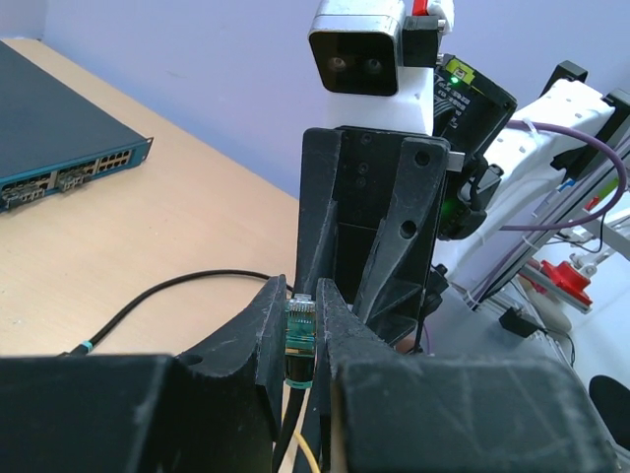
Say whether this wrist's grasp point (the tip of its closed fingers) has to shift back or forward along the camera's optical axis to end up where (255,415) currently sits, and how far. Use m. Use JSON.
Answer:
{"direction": "back", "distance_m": 0.075}

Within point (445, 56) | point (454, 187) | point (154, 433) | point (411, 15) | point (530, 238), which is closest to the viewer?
point (154, 433)

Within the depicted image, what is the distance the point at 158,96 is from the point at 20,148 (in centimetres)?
39.3

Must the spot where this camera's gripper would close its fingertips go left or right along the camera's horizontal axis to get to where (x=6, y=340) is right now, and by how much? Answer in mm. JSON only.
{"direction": "left", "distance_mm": 246}

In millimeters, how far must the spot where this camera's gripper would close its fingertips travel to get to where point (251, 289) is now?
376

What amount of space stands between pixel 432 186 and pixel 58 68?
0.778 meters

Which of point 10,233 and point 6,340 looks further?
point 10,233

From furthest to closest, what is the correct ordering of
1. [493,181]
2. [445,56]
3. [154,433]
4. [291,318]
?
1. [493,181]
2. [445,56]
3. [291,318]
4. [154,433]

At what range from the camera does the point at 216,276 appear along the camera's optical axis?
49.5 cm

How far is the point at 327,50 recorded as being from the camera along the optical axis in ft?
0.599

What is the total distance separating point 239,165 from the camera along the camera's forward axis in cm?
78.4

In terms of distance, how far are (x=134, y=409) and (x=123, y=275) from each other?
1.415ft

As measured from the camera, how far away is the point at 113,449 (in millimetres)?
31

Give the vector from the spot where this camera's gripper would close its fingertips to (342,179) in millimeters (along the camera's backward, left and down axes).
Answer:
(-57, -19, -49)

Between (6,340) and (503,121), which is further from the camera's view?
(6,340)

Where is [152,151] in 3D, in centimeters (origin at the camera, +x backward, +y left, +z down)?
(-64.1, 27.7, -15.2)

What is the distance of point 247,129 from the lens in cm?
76.8

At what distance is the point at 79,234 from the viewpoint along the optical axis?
42.7cm

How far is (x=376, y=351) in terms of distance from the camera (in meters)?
0.078

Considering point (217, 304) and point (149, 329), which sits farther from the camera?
point (217, 304)

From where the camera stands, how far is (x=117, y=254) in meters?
0.435

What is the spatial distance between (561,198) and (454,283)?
26.8 centimetres

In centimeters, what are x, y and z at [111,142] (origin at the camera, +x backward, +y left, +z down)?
(-51.8, 28.0, -13.5)

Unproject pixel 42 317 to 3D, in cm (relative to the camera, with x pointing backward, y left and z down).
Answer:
(-33.7, 24.3, 6.7)

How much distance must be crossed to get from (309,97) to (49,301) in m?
0.547

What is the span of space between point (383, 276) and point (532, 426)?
14.4cm

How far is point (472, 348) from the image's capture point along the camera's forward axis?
27.50 inches
